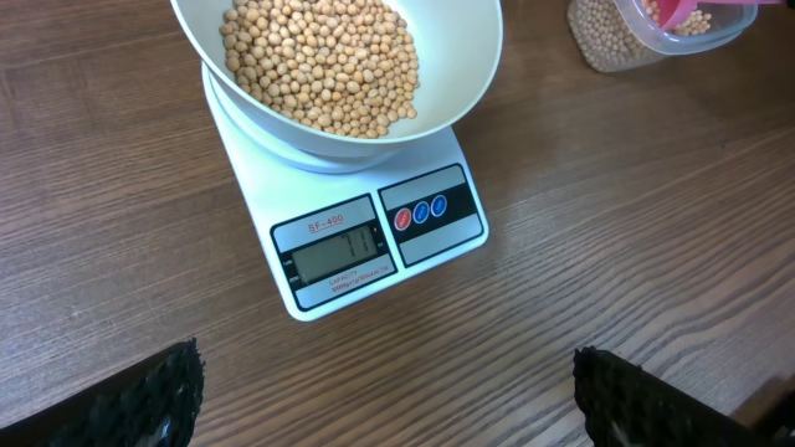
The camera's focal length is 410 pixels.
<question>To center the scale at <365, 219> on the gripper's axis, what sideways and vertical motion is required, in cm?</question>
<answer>left: 2.1, down: 4.0</answer>
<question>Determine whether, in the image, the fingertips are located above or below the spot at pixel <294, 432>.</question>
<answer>Above.</answer>
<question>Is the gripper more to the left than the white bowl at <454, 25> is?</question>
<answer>Yes.</answer>
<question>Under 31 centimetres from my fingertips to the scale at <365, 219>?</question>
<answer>Yes.</answer>
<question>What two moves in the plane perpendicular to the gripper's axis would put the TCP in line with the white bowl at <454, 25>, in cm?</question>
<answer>right: 3.4, up: 7.3</answer>
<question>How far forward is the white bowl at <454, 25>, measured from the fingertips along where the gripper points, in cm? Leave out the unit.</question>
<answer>21.0</answer>
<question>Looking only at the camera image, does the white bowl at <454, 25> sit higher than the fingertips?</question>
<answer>Yes.</answer>
